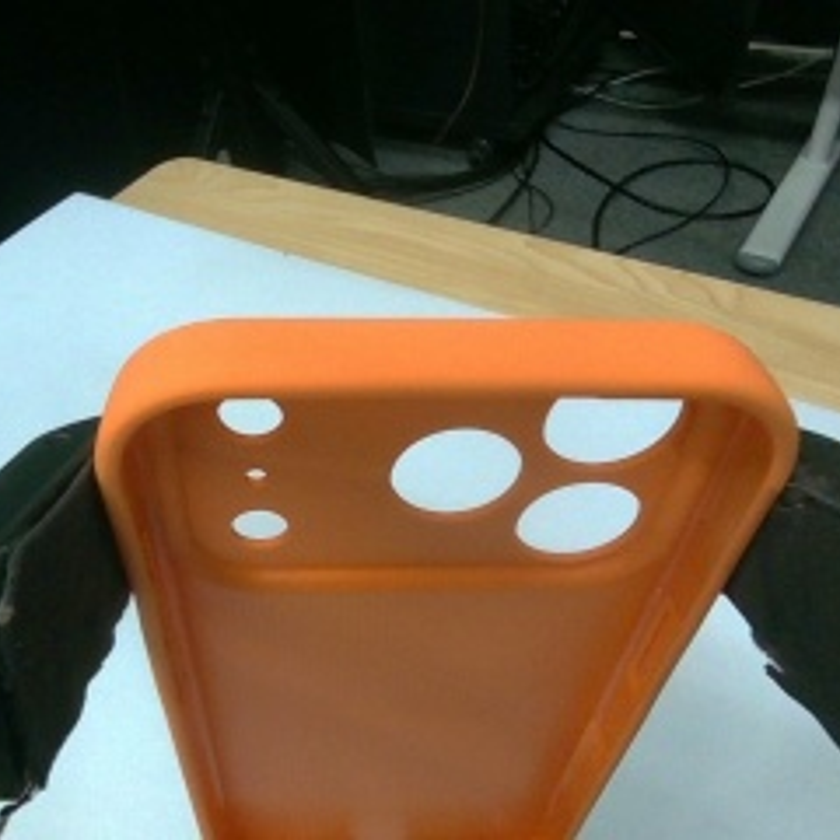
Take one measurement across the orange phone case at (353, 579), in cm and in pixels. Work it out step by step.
Physical size: about 6.8 cm
Endpoints: (131, 579), (726, 579)
Size in pixels = 726 - 131 = 595 px
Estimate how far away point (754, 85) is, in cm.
174.3
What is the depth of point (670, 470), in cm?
8.6
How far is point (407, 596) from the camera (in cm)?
9.6
